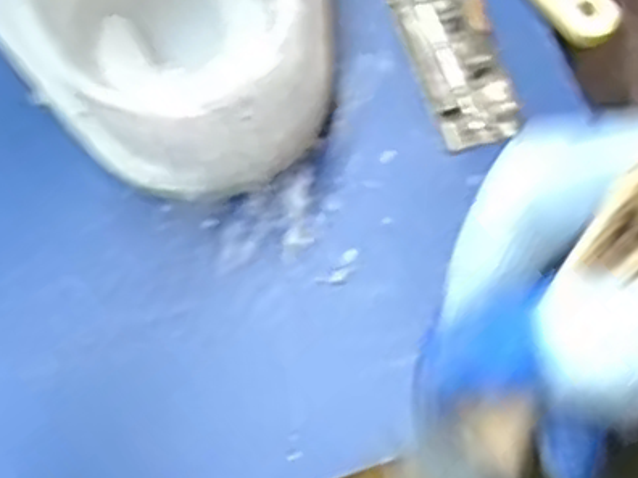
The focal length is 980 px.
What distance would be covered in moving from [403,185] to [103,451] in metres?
0.14

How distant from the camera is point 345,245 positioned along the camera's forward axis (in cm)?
36.4

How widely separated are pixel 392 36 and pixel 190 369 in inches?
6.17

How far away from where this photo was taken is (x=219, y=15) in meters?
0.37

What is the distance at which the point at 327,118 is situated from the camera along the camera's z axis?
0.39 meters

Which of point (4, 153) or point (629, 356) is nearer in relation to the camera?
point (629, 356)

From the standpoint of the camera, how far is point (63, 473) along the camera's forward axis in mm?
342

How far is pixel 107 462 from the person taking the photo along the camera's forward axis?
13.51 inches

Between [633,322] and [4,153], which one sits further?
[4,153]

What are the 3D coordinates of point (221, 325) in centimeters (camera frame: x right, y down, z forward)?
(-3.5, 3.2, 36.2)

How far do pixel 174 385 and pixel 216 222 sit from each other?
6.3cm

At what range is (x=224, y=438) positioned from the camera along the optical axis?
1.118 feet

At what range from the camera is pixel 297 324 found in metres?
0.35

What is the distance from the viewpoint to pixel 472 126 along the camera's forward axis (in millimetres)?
373

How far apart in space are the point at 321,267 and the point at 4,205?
5.12 inches

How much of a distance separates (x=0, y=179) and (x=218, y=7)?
111 mm

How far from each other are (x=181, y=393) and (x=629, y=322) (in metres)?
0.20

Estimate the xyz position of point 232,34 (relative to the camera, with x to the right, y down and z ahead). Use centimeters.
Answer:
(-3.1, -7.5, 36.4)

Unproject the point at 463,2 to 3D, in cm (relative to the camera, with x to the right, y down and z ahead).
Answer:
(5.9, -9.6, 39.1)

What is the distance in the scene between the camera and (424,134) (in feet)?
1.24
